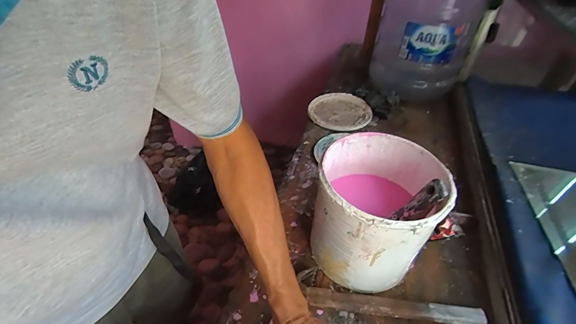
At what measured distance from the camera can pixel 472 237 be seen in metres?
0.54

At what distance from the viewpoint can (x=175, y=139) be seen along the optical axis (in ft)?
6.27

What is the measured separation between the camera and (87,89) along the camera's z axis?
197 mm

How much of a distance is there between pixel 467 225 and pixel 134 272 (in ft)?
1.94

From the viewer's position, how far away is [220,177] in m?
0.35

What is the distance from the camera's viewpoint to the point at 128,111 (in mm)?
246

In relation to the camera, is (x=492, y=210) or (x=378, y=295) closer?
(x=378, y=295)

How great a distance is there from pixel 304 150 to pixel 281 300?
0.45 meters

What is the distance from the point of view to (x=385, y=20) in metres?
0.85

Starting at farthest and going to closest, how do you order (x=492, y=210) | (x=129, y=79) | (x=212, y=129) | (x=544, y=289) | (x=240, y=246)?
(x=240, y=246) → (x=492, y=210) → (x=544, y=289) → (x=212, y=129) → (x=129, y=79)

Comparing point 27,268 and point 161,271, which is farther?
point 161,271

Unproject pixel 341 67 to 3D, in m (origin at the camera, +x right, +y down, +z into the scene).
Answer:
(0.219, -0.389, 1.184)

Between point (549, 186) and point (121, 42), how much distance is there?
1.32 m

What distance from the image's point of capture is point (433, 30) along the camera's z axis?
751 mm

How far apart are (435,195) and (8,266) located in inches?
16.75

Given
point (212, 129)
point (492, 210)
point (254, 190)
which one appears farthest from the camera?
point (492, 210)

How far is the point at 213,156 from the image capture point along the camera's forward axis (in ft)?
1.13

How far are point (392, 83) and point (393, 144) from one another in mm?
523

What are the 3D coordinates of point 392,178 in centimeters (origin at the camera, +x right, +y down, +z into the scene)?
(18.4, 3.0, 50.6)

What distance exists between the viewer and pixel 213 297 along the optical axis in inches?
46.04

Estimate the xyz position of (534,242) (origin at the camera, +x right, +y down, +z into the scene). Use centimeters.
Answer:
(41.7, 13.5, 48.7)

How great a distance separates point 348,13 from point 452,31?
424 mm

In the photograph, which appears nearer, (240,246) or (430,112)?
(430,112)
